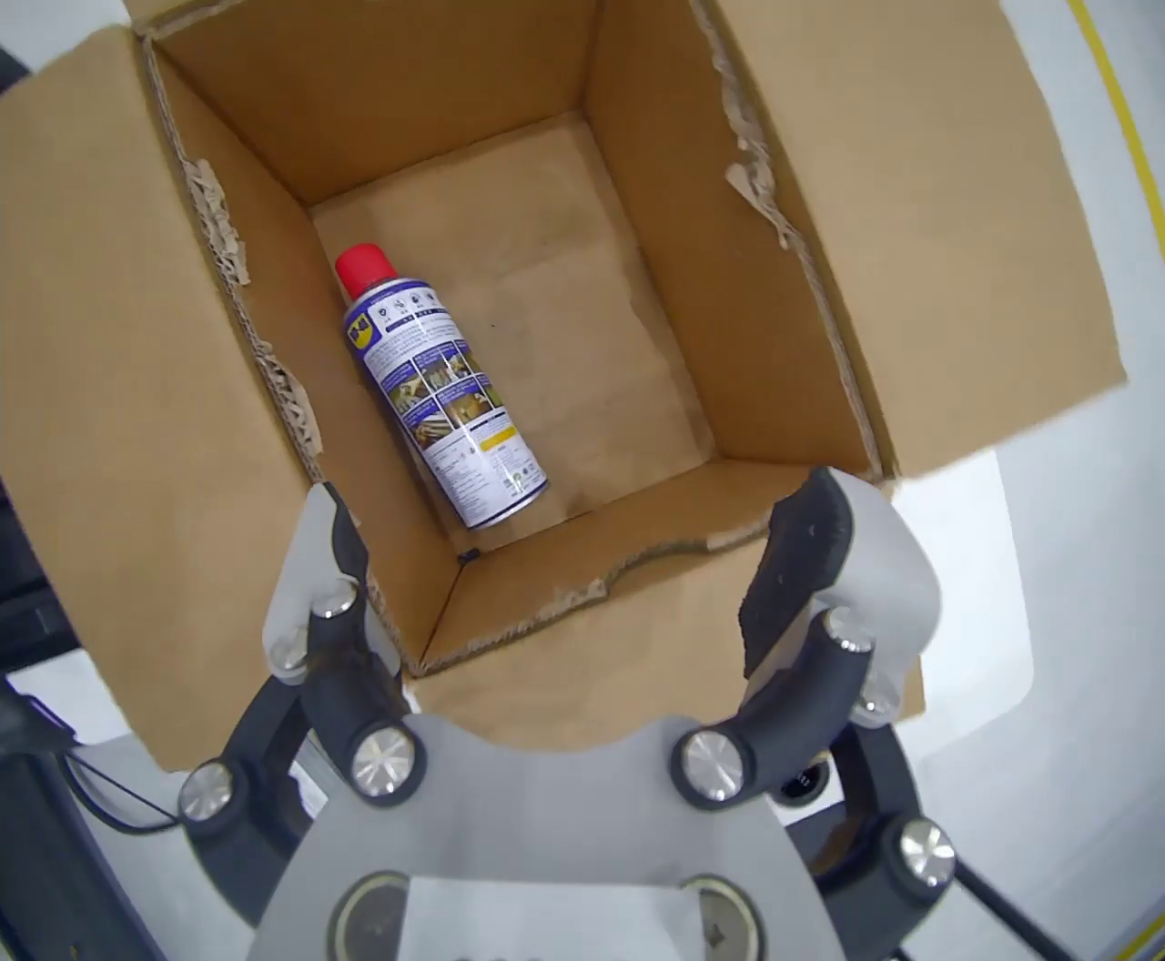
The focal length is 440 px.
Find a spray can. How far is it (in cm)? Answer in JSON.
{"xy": [402, 331], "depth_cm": 25.2}
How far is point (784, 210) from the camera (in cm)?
18.4
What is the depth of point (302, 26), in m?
0.182
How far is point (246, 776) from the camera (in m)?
0.066
